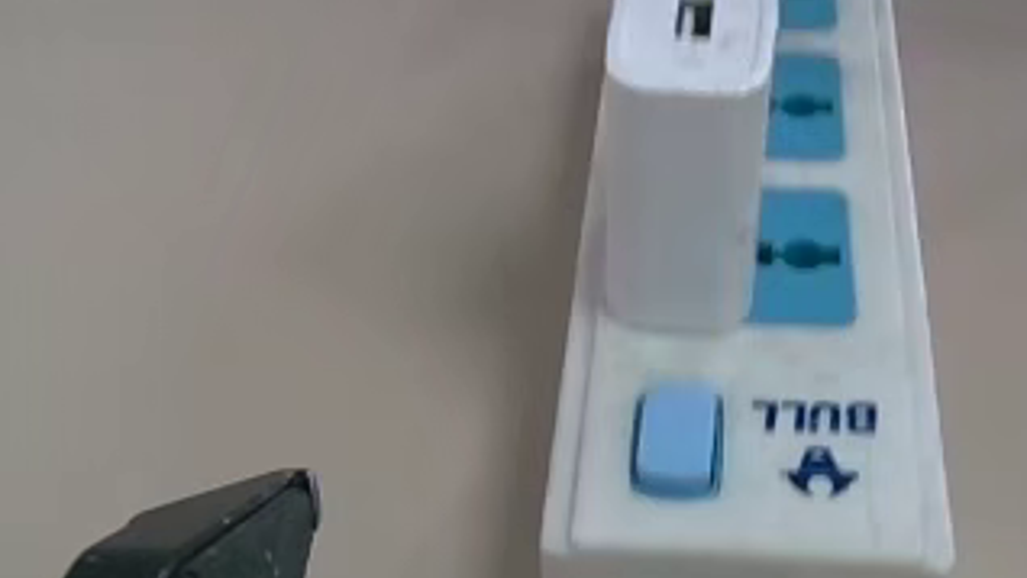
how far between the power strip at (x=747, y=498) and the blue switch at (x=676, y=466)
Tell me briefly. Best guess: 1.1 centimeters.
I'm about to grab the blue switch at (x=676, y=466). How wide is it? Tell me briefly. Somewhere near 1.2 centimeters.
